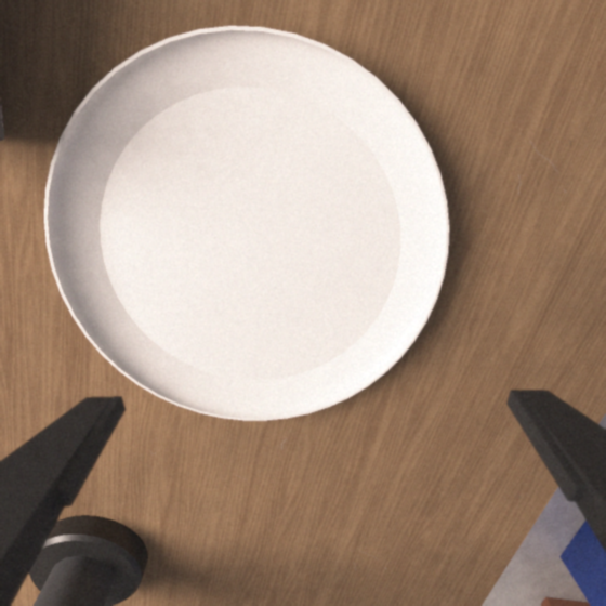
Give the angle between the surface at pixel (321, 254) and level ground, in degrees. 0 degrees
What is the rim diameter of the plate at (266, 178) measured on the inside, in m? 0.224 m
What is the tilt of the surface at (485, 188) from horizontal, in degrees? 0 degrees
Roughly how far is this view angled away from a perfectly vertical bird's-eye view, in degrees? 23 degrees
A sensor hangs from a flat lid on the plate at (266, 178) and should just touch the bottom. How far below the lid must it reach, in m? 0.013 m
